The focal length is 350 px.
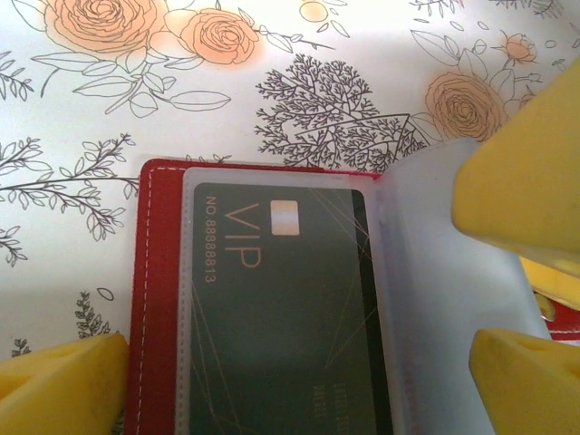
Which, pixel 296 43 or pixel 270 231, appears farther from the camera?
pixel 296 43

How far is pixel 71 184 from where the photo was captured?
0.105m

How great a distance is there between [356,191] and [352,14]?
8.9 cm

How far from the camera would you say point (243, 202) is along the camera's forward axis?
106 millimetres

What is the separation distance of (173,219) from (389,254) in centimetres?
6.5

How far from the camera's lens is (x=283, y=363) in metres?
0.095

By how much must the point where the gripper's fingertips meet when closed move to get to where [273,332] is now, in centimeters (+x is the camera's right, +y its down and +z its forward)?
(-0.7, -0.3, 0.3)

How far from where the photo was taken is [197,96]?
124mm

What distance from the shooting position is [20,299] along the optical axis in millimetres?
94

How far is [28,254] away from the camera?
0.097 metres

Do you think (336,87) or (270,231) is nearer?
(270,231)

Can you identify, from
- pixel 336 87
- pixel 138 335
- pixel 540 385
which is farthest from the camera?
pixel 336 87

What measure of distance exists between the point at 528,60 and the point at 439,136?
7.6 cm

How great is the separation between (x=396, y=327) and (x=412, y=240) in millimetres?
26

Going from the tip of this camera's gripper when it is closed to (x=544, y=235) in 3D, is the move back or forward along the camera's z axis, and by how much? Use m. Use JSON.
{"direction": "back", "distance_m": 0.043}

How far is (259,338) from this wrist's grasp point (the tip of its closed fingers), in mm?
11

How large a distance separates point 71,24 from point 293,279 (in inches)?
4.59

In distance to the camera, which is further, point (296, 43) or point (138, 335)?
point (296, 43)

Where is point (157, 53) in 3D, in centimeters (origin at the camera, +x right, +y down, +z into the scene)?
(-4.9, -5.9, 12.5)

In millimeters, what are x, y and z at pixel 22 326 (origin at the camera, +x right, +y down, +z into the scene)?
(-71, 29, 92)

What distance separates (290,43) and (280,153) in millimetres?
50

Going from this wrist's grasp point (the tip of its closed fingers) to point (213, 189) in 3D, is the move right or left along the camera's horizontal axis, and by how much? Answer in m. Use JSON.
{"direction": "left", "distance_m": 0.025}

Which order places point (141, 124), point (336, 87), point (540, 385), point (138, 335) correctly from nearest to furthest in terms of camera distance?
1. point (540, 385)
2. point (138, 335)
3. point (141, 124)
4. point (336, 87)

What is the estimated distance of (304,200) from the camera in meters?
0.110

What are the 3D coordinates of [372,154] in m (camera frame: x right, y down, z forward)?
(0.030, -0.024, 0.133)

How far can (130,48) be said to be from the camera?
124 millimetres

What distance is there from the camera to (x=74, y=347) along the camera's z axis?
8.2 cm
